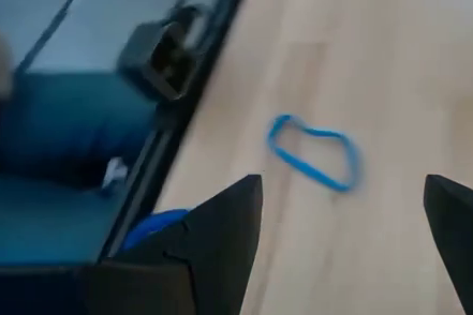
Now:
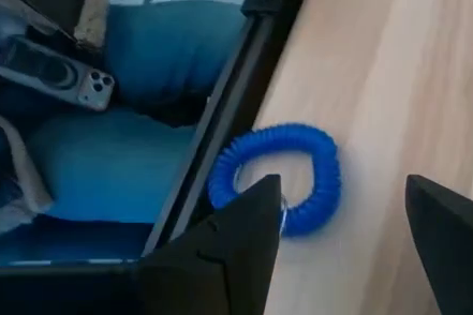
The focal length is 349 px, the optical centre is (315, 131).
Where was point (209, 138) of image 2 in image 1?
[124, 215]
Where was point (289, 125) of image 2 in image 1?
[179, 206]
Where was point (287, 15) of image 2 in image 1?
[181, 128]
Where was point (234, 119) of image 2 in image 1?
[142, 201]
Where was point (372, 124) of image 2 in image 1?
hidden
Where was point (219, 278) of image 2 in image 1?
on the gripper
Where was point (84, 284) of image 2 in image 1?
on the gripper
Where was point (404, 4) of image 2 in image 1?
[253, 129]
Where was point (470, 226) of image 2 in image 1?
on the gripper
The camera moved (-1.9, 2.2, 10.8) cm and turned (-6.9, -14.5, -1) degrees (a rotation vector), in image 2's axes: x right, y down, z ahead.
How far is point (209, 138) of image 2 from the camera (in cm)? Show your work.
Same point in image 1: (124, 215)
Lens distortion: small
With the camera's turn undone = (124, 215) rotated by (6.9, 14.5, 1) degrees = (228, 163)
Parallax in y = 163 - 138 = 25 px
Pixels from centre = 163 - 131 = 32 px
Depth = (focal length * move down - pixels from centre * move ahead) / parallax = (349 * 2.2 - 32 * 10.8) / 25 = (767.8 - 345.6) / 25 = 422.2 / 25 = 16.9 cm
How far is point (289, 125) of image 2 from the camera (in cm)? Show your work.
Same point in image 1: (179, 206)
Lens distortion: small
With the camera's turn undone = (179, 206) rotated by (6.9, 14.5, 1) degrees = (274, 158)
Parallax in y = 158 - 125 = 33 px
Pixels from centre = 158 - 131 = 27 px
Depth = (focal length * move down - pixels from centre * move ahead) / parallax = (349 * 2.2 - 27 * 10.8) / 33 = (767.8 - 291.6) / 33 = 476.2 / 33 = 14.4 cm
